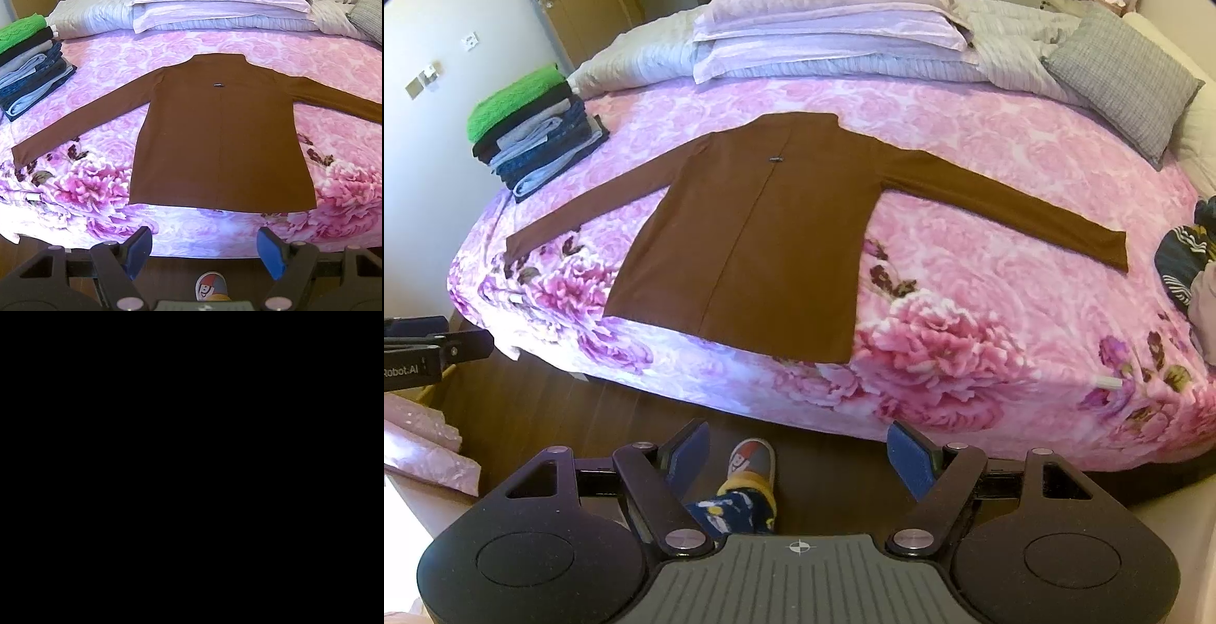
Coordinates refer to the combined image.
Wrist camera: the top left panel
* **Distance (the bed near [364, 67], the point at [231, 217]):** 838 mm
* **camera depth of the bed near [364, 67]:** 807 mm
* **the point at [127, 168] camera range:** 586 mm
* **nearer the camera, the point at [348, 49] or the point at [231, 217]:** the point at [231, 217]
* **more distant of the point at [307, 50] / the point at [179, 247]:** the point at [307, 50]
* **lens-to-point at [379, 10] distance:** 778 mm
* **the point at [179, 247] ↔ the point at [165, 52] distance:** 704 mm
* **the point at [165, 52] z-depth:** 918 mm
